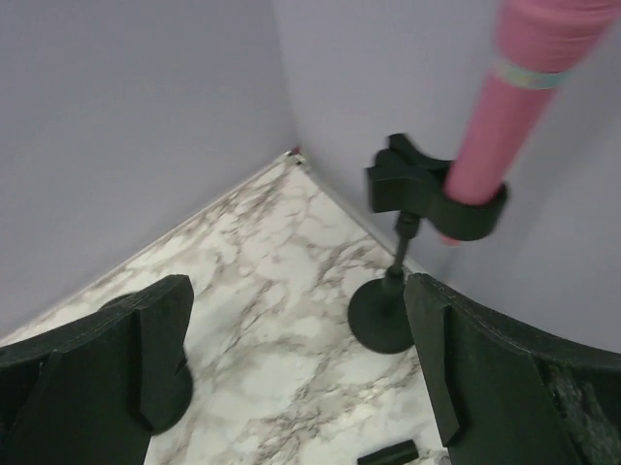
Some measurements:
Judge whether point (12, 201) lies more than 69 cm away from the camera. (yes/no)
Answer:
no
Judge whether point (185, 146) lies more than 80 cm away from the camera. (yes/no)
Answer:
no
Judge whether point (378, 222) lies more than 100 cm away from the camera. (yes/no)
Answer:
no
